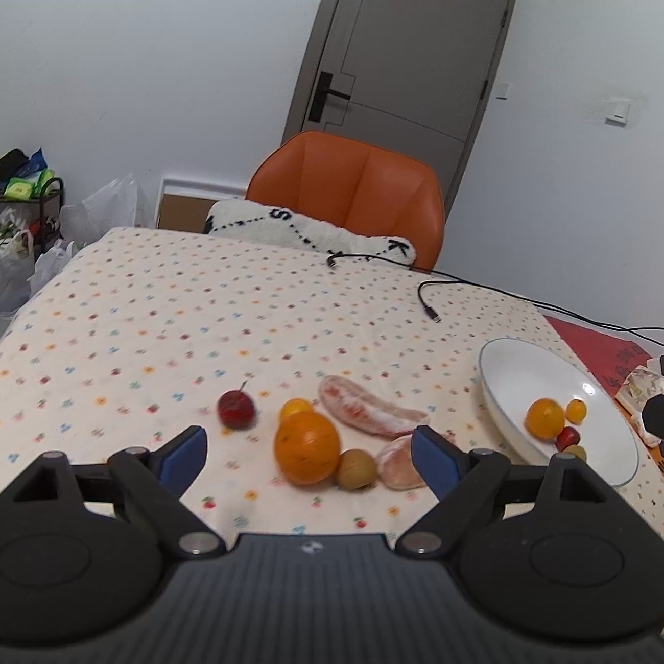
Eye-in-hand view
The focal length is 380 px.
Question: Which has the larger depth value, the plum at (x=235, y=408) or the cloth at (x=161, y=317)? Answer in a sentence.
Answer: In terms of distance to the camera, between the plum at (x=235, y=408) and the cloth at (x=161, y=317) the larger belongs to the cloth.

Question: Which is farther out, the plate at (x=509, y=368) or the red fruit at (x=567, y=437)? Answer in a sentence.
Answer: Comparing how far the plate at (x=509, y=368) and the red fruit at (x=567, y=437) are from the camera, the farther is the plate.

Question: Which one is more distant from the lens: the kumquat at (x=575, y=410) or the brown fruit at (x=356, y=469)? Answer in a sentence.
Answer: Looking at the kumquat at (x=575, y=410) and the brown fruit at (x=356, y=469), the one further back is the kumquat.

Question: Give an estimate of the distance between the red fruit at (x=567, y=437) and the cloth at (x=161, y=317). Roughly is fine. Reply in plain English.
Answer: Straight-line distance, the red fruit at (x=567, y=437) to the cloth at (x=161, y=317): 38 centimetres.

